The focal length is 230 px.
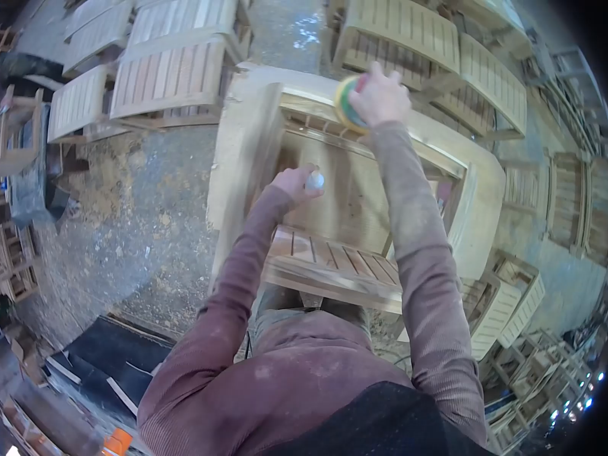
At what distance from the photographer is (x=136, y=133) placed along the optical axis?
3.438 ft

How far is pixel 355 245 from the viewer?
745 mm

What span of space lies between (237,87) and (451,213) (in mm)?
701

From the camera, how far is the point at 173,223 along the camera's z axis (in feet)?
3.920

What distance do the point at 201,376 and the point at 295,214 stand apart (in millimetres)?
591

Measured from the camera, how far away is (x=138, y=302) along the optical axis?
51.40 inches

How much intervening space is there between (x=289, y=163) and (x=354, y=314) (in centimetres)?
47.3

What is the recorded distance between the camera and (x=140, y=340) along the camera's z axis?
119.4 centimetres

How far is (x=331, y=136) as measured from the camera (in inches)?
25.68

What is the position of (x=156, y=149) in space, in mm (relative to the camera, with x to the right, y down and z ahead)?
(-831, -461, 1089)

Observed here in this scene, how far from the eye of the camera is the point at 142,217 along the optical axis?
116.9 centimetres

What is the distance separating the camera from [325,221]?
2.421 ft

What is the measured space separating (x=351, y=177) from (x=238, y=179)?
1.363 ft

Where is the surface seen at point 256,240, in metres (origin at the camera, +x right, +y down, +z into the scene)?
(-0.073, 0.020, 0.357)

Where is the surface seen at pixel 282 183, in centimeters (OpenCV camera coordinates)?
(-3.5, -7.3, 38.1)

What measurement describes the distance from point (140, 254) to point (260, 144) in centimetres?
130.8

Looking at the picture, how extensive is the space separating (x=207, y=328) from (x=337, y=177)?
0.577 m

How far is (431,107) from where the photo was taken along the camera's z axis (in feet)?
3.394
